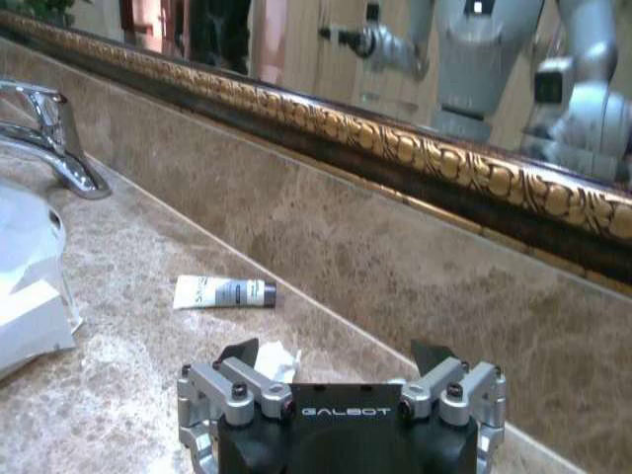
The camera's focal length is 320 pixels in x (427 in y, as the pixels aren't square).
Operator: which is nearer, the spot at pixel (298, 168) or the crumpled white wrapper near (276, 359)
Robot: the crumpled white wrapper near (276, 359)
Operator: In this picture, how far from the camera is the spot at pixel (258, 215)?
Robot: 423 mm
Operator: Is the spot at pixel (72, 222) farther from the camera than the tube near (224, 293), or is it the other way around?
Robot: the spot at pixel (72, 222)
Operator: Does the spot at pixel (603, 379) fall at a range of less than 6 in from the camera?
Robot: no
